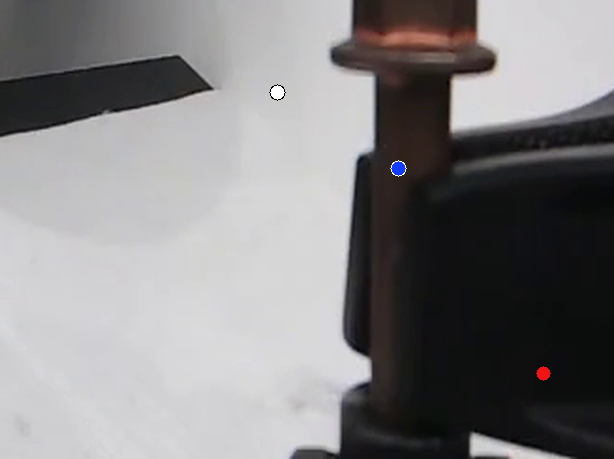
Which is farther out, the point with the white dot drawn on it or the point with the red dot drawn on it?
The point with the white dot drawn on it, I'd say.
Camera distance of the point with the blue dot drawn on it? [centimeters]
It's about 9.6 centimetres away.
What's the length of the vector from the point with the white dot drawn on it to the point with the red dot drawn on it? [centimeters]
I get 57.0 centimetres.
